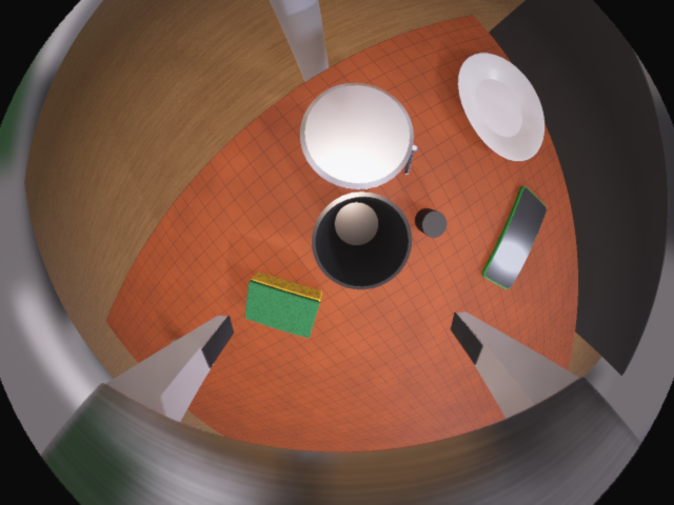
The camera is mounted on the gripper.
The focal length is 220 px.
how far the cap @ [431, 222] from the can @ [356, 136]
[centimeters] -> 13.5
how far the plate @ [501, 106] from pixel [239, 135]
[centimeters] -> 33.7
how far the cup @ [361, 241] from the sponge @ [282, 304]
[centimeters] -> 11.7
